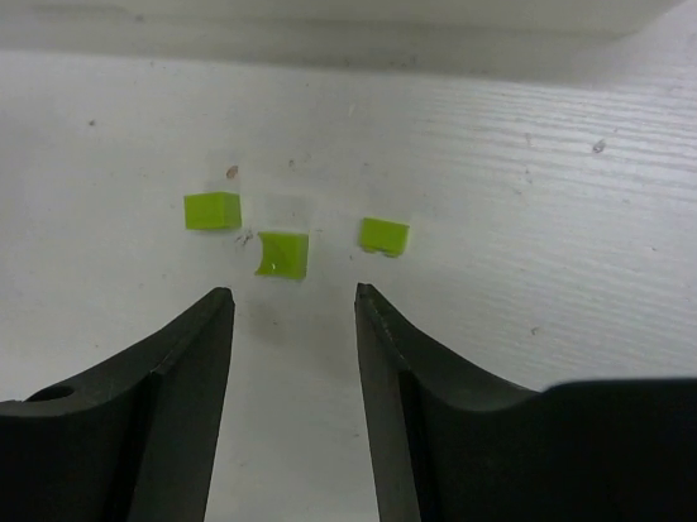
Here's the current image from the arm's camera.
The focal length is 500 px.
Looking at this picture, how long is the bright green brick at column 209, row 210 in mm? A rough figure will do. 21 millimetres
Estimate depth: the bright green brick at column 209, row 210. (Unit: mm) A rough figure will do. 183 millimetres
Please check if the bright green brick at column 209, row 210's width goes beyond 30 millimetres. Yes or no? No
